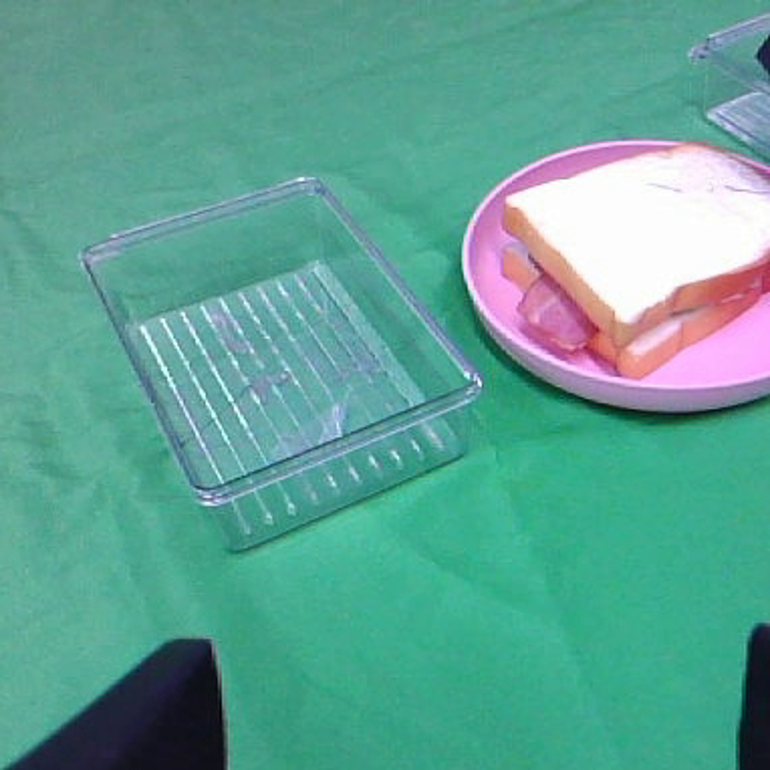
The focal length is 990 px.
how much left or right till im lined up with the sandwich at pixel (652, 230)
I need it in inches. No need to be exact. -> 4 in to the right
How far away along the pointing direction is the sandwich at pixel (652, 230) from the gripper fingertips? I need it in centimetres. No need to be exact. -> 42 cm
